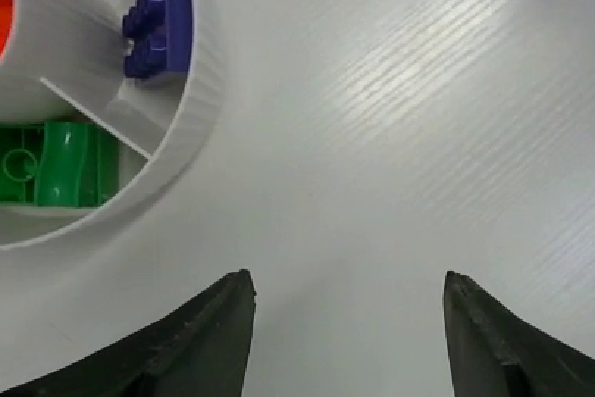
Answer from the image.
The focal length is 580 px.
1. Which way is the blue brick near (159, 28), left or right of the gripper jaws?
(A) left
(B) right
(A) left
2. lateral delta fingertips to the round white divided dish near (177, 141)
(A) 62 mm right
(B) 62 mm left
(B) 62 mm left
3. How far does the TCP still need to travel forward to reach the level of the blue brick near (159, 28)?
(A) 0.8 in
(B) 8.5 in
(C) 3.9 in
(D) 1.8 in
(C) 3.9 in
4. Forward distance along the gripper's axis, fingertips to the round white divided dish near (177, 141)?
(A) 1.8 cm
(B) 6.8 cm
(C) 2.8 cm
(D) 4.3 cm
(B) 6.8 cm
